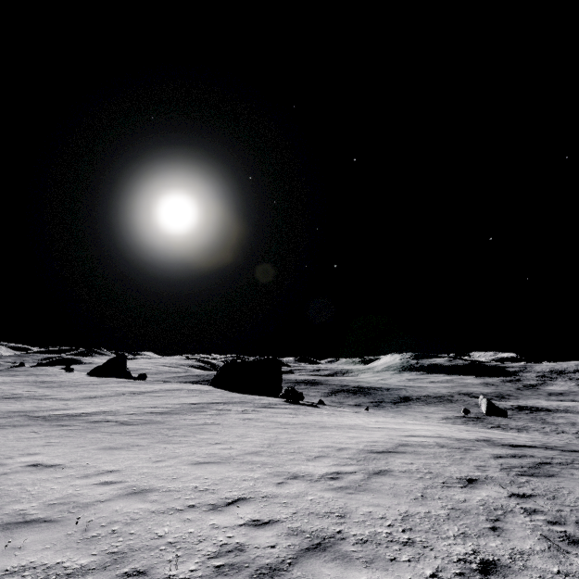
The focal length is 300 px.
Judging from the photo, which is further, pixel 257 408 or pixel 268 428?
pixel 257 408

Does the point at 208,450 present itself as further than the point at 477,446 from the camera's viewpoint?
No

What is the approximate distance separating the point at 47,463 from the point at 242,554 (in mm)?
7799

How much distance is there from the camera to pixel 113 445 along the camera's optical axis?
10830 mm

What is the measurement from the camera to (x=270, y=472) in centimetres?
759

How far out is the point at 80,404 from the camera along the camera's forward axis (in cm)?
2393

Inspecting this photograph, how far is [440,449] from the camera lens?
35.0 ft

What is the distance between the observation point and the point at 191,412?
19422 mm

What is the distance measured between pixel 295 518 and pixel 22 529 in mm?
4394

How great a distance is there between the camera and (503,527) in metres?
5.04

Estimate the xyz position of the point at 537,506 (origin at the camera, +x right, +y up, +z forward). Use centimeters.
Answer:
(502, -442, 599)

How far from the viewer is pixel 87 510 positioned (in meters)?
5.34

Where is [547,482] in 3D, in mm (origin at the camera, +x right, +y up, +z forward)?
(6560, -4953, 7548)

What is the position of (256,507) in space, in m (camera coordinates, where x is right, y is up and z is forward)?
(-0.63, -4.11, 5.54)

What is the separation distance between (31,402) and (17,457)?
68.9 feet

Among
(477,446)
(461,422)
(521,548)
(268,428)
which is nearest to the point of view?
(521,548)

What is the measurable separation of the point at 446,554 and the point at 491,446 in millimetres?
10027

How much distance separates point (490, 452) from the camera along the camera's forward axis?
10.6m

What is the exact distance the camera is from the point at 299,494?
6.21 metres

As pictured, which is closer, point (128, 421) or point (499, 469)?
point (499, 469)

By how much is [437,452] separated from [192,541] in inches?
355

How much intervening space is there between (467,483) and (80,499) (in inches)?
339

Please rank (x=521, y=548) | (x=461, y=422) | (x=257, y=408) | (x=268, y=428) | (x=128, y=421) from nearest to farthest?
(x=521, y=548)
(x=268, y=428)
(x=128, y=421)
(x=257, y=408)
(x=461, y=422)
